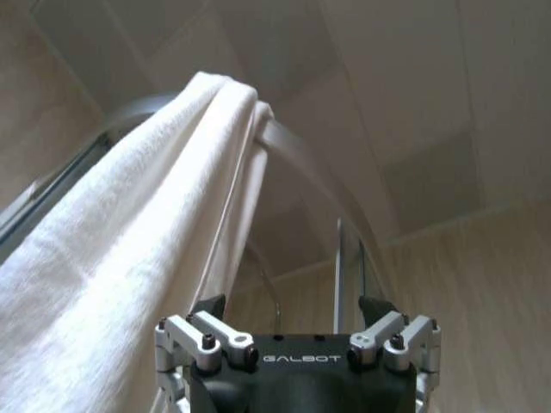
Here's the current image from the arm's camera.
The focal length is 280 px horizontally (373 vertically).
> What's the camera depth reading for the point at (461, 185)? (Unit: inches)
38.3 inches
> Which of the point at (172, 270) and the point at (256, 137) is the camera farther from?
the point at (256, 137)
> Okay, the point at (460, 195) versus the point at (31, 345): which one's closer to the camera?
the point at (31, 345)
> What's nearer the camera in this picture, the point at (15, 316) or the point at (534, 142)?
the point at (15, 316)
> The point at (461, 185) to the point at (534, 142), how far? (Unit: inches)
8.2 inches
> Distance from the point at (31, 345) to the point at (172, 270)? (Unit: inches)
4.0 inches
